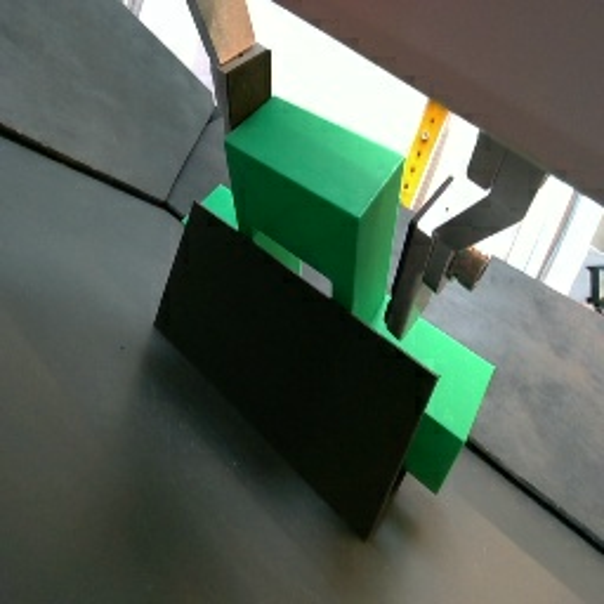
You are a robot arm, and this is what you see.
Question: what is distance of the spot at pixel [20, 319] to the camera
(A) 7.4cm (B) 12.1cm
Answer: (B)

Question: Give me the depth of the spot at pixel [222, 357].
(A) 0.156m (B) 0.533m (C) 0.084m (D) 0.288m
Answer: (A)

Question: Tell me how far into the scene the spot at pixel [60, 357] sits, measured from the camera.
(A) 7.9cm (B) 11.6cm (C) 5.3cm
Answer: (B)

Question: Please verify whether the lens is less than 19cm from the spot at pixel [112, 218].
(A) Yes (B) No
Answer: (B)

